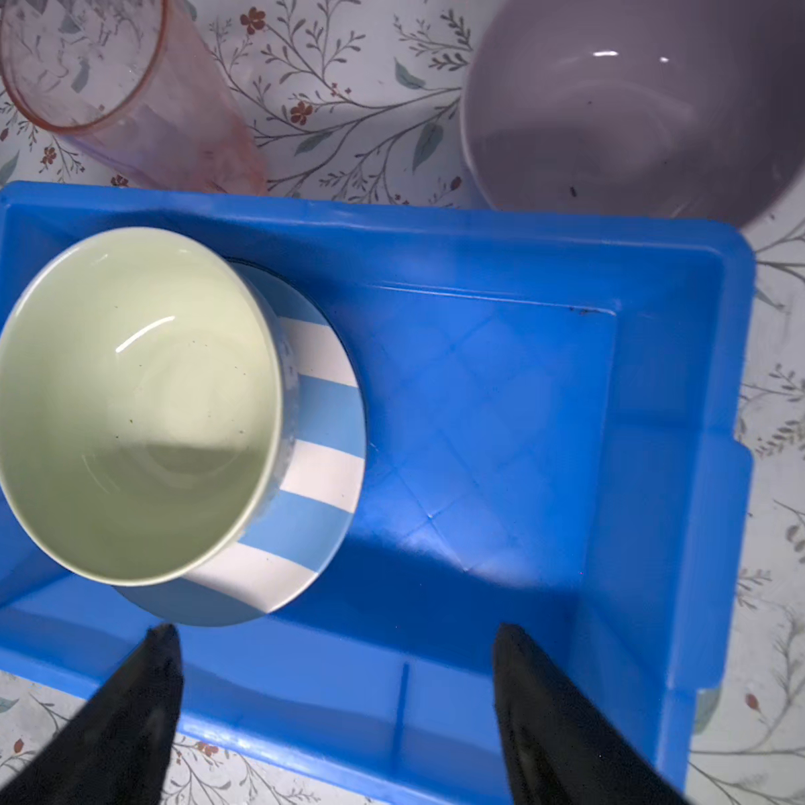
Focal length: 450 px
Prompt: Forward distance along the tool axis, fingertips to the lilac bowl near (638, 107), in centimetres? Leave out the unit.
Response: 24.8

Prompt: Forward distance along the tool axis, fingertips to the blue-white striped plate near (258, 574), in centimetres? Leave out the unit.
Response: 12.7

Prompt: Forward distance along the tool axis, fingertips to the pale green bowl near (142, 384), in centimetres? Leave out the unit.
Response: 18.7

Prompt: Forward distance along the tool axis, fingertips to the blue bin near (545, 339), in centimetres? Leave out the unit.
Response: 19.5

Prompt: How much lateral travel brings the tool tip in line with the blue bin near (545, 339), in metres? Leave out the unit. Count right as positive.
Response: +0.127

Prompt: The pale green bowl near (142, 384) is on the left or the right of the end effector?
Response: left

